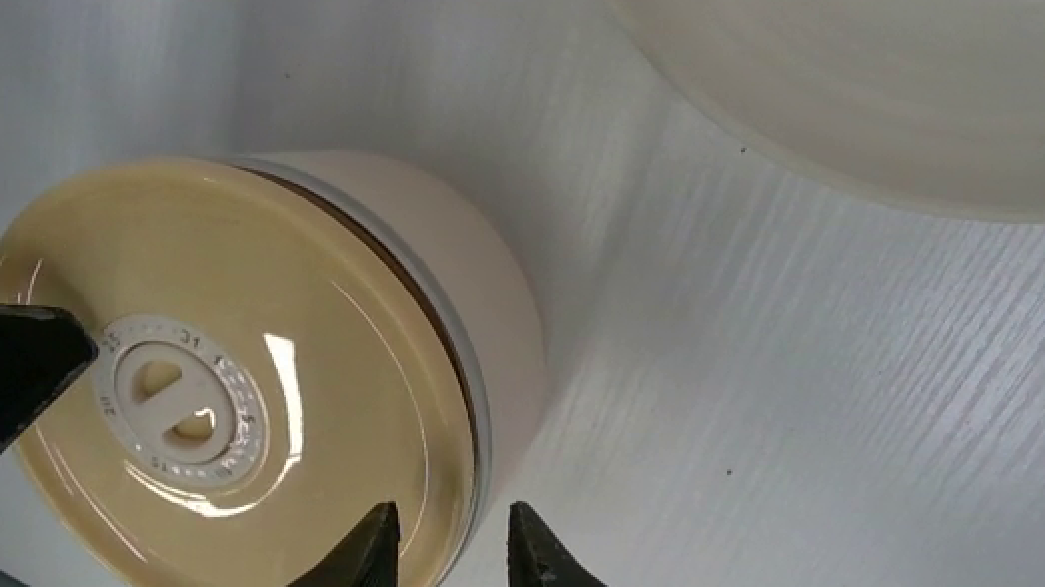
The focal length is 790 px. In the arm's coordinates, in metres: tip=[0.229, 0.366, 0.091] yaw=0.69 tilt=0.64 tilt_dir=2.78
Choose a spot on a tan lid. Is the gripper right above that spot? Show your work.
Tan lid: pixel (270, 392)
Where the gripper would land: (460, 499)
Error right in the image ≈ -0.043 m
Error up in the image ≈ 0.017 m
Image right, in the arm's axes = (cos(yaw), sin(yaw)) = (cos(0.69), sin(0.69)) = (0.771, 0.637)
Image up, in the arm's axes = (-sin(yaw), cos(yaw)) = (-0.637, 0.771)
Move = error right × image right + error up × image up = -0.043 × (0.771, 0.637) + 0.017 × (-0.637, 0.771) = (-0.044, -0.014) m
Goal = tip + move = (0.229, 0.366) + (-0.044, -0.014) = (0.185, 0.352) m
Length of the move = √((-0.044)² + (-0.014)²) = 0.046 m
Lined up (within 0.02 m)? 0.046 ≥ 0.02, so no
